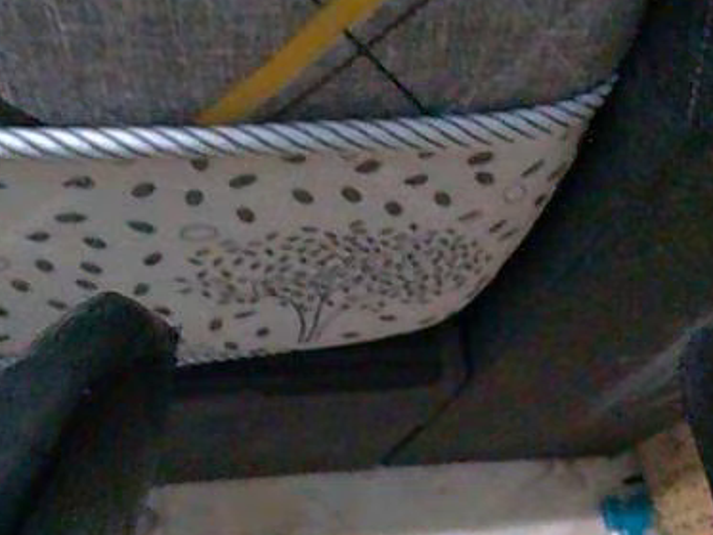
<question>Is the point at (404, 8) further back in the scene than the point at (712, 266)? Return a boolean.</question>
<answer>False</answer>
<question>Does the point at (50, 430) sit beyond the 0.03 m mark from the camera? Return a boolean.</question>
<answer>True</answer>
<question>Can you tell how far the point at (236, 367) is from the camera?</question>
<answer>~0.366 m.</answer>
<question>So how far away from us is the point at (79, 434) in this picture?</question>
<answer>~0.068 m.</answer>
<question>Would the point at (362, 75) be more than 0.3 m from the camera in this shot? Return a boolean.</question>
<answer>False</answer>
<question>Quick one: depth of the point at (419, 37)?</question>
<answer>~0.196 m.</answer>
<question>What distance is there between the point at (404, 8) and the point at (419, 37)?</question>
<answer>~0.010 m.</answer>
